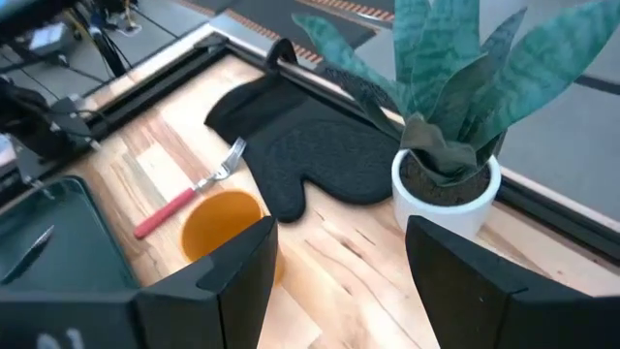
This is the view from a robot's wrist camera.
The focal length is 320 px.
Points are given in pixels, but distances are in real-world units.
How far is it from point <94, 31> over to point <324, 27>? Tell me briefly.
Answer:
It's about 51.7 inches.
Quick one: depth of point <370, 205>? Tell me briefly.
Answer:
Around 14.8 inches.
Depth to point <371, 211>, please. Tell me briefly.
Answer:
Maybe 14.6 inches.
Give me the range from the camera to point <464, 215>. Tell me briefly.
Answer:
10.8 inches, roughly.
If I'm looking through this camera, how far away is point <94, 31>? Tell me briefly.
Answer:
The depth is 44.9 inches.
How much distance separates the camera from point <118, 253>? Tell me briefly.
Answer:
15.5 inches from the camera.
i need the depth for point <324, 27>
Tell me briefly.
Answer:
Roughly 7.8 inches.
